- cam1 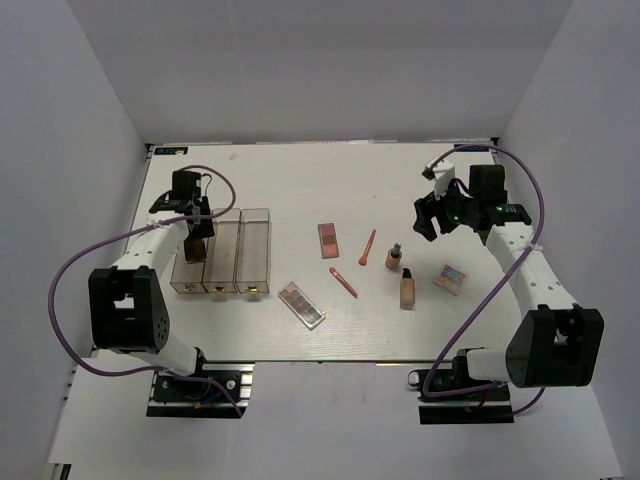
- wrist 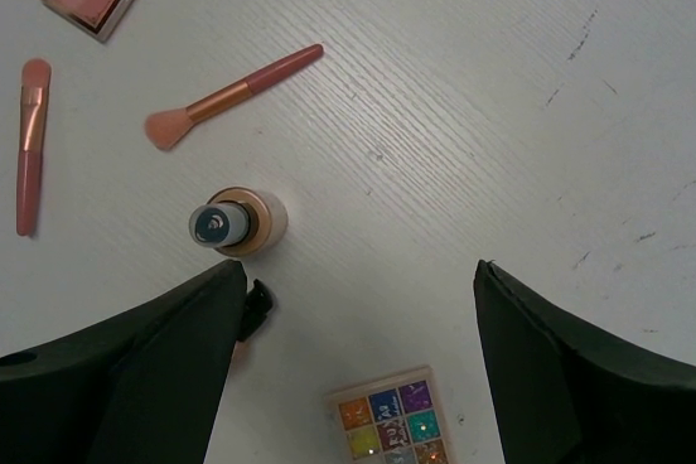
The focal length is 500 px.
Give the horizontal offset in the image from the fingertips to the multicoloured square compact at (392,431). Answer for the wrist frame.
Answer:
1.4 cm to the right
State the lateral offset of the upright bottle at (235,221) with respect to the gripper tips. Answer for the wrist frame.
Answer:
5.8 cm to the left
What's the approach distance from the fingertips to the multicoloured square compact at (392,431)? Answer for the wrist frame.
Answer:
~0.9 cm
